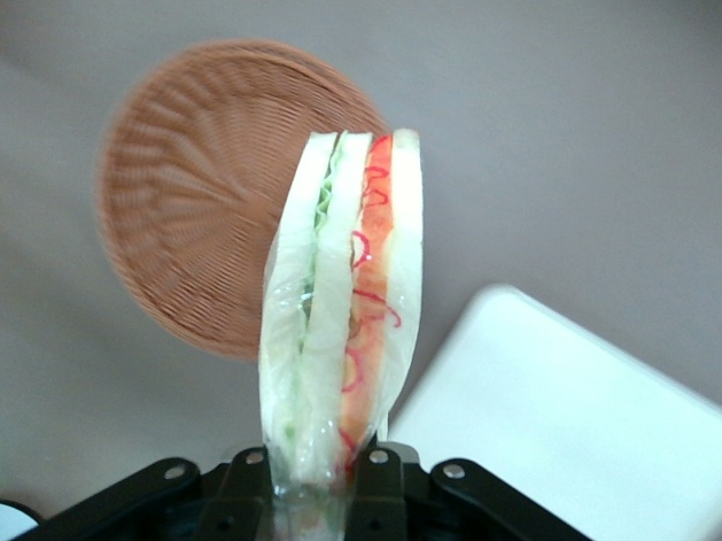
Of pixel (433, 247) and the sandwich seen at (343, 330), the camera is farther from pixel (433, 247).
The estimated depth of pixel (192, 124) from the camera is 43.6 cm.
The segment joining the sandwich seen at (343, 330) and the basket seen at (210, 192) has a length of 36.7 cm.
